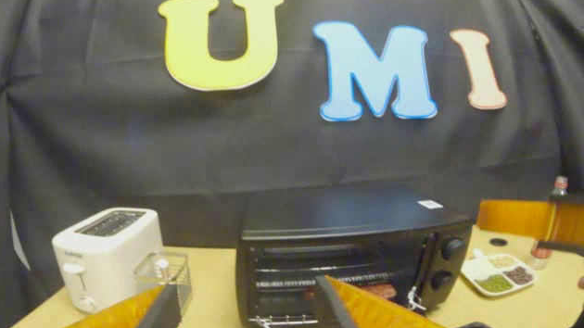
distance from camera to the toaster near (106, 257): 372 mm
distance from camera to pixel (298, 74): 758 mm
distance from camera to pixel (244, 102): 740 mm
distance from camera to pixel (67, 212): 673 mm
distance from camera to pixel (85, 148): 671 mm
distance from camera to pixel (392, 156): 808 mm
